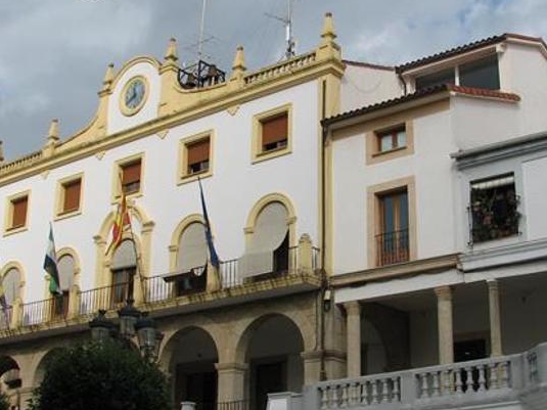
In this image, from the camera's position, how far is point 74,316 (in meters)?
28.7

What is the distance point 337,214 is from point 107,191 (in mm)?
9171

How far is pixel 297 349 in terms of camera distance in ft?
88.3

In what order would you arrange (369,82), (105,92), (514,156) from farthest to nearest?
1. (105,92)
2. (369,82)
3. (514,156)

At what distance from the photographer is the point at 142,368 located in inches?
720

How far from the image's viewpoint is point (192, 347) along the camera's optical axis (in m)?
28.9

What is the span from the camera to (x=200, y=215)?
2720 cm

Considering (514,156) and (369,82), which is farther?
(369,82)

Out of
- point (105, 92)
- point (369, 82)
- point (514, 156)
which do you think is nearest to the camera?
point (514, 156)

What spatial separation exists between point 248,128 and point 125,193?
5.16 meters

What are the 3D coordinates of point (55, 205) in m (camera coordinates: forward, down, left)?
(32.09, 0.00, 7.20)

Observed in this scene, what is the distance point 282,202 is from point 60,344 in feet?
29.4

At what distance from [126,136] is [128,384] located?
13.6 metres

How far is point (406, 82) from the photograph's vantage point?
86.9 ft

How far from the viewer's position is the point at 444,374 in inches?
742

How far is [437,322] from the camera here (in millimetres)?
24010

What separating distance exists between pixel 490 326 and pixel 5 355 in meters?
16.4

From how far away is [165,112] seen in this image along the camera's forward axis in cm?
2942

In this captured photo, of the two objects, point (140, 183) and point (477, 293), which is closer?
point (477, 293)

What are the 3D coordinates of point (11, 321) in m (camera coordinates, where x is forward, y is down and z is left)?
(31.51, 3.79, 8.51)

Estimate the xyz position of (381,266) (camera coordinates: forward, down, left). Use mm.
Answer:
(22848, 1461, -2583)

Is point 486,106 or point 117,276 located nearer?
point 486,106

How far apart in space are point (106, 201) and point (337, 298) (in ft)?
32.6
